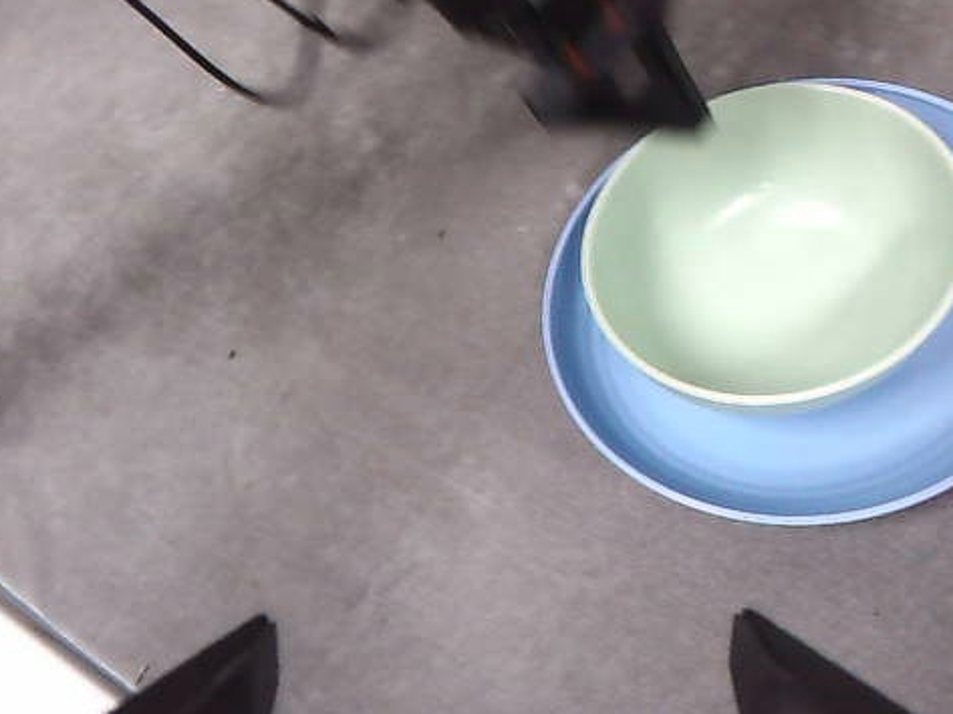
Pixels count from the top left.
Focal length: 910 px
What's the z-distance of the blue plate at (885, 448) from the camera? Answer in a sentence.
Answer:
Looking through the camera, the blue plate is about 34.9 centimeters away.
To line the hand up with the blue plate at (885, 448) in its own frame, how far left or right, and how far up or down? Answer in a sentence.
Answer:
The sideways and vertical offset from the gripper's axis to the blue plate at (885, 448) is 14.6 centimeters to the right and 6.3 centimeters down.
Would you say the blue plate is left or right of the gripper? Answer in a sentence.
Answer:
The blue plate lies to the gripper's right.
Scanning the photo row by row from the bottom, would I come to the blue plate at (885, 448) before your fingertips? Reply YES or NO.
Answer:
NO.
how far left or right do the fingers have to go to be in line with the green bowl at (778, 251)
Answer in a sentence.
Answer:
The left/right displacement of the green bowl relative to the tool tip is 11.9 centimeters to the right.
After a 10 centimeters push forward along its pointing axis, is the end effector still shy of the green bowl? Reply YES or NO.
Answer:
YES.
